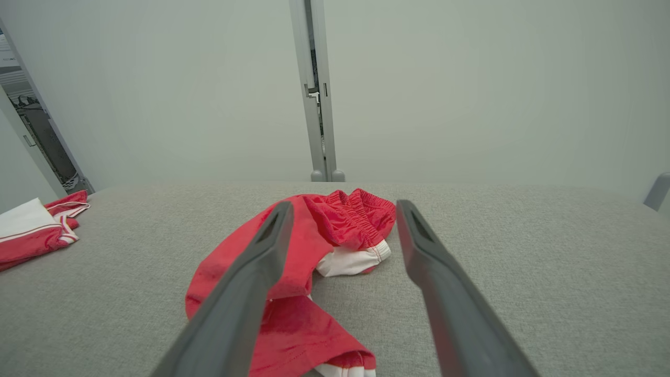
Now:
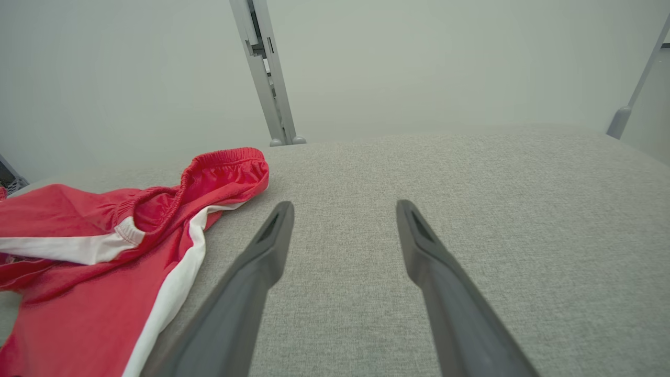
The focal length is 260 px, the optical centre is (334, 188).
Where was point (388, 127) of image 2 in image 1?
[424, 171]
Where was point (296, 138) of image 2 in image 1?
[336, 171]
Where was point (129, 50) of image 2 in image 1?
[202, 82]
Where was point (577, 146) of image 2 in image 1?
[614, 217]
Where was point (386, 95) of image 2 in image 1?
[425, 142]
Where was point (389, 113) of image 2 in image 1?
[427, 158]
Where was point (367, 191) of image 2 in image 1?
hidden
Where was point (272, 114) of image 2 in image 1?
[317, 149]
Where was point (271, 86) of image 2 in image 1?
[320, 124]
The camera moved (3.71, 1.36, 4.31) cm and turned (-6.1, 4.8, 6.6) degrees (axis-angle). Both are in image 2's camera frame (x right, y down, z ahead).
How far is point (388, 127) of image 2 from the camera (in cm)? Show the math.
Same point in image 1: (424, 171)
Lens distortion: small
Corrected for the turn = (424, 171) rotated by (6.1, -4.8, -6.6) degrees = (397, 135)
Shift in x = 397 - 388 = 9 px, too small to triangulate
Estimated depth: about 73.0 cm
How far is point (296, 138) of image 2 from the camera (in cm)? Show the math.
Same point in image 1: (336, 171)
Lens distortion: small
Corrected for the turn = (336, 171) rotated by (6.1, -4.8, -6.6) degrees = (310, 144)
Shift in x = 310 - 296 = 14 px
Pixels from centre = 310 - 334 = -24 px
Depth = (focal length * move right - pixels from centre * move ahead) / shift = (260 * 3.71 - (-24) * 4.31) / 14 = (964.6 - (-103.44)) / 14 = 1068.04 / 14 = 76.3 cm
